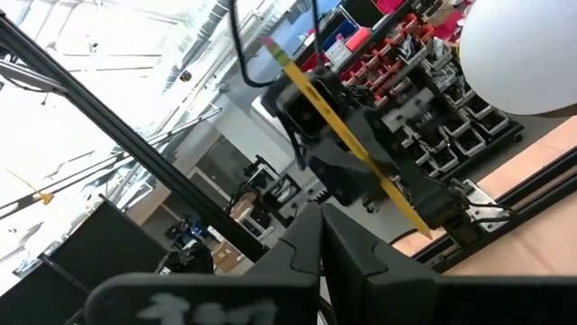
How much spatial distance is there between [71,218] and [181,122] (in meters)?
2.160

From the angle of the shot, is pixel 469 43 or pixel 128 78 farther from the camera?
pixel 128 78

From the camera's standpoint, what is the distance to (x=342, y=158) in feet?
0.749

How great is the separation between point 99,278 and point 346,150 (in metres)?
2.124

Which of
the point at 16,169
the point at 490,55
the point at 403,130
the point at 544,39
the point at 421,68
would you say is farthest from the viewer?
the point at 16,169

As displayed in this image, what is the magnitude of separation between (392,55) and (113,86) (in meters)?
3.332

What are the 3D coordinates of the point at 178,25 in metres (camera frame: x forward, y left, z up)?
(3.709, 1.433, 1.781)

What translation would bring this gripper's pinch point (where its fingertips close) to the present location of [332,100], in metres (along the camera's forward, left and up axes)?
(0.162, -0.029, 0.078)

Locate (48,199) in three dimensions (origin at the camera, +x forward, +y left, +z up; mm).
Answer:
(2207, 1855, -273)

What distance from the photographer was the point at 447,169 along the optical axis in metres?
2.076

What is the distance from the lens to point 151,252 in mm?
1848

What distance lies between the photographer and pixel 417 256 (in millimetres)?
664

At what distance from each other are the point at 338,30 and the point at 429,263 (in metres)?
3.930

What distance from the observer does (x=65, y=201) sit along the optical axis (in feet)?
13.063

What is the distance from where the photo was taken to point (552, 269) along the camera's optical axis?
17.91 inches

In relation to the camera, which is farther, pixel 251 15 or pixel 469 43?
pixel 251 15

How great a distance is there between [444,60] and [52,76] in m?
2.029

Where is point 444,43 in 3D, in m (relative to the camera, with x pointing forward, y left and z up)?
(1.866, -1.003, 0.781)

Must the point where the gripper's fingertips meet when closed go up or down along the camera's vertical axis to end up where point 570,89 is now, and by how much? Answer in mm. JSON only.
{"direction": "up", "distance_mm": 98}

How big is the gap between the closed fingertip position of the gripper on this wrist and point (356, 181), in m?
0.125

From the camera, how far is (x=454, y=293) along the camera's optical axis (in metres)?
0.034

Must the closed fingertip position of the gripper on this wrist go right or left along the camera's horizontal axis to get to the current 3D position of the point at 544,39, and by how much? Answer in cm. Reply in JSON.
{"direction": "right", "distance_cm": 26.3}

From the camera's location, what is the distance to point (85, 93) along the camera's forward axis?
0.578 m

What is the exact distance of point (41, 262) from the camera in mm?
1761

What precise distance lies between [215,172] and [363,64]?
400.8 centimetres

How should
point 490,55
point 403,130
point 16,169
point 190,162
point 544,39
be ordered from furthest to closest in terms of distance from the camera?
point 190,162, point 16,169, point 403,130, point 490,55, point 544,39

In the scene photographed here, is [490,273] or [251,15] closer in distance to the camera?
[490,273]
